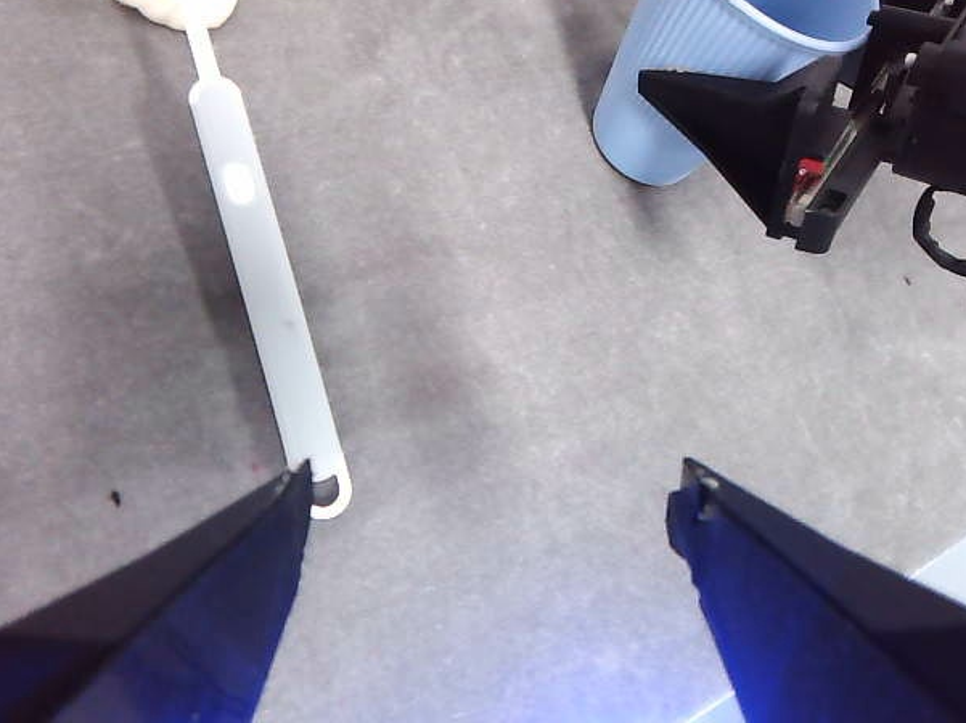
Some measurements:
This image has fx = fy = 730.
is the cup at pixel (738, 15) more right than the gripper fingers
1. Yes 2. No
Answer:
1
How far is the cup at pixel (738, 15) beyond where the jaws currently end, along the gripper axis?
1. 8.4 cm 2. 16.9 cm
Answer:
2
